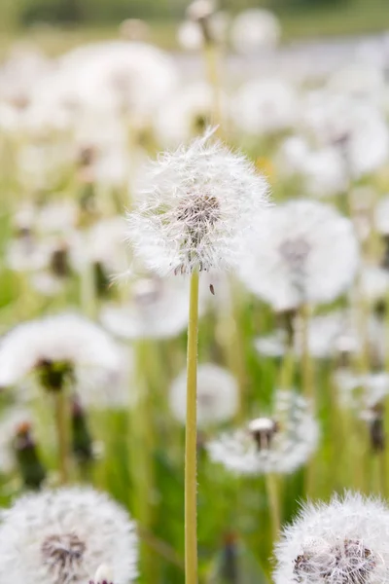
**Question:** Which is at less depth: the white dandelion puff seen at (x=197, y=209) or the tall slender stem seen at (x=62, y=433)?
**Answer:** the white dandelion puff

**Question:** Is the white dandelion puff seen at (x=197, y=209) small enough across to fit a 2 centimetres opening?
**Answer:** no

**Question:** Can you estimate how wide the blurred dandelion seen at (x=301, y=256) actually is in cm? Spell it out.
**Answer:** five centimetres

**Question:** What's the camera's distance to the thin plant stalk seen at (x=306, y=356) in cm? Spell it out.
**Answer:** fifty-three centimetres

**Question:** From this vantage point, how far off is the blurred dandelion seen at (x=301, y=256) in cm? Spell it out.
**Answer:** fifty-six centimetres

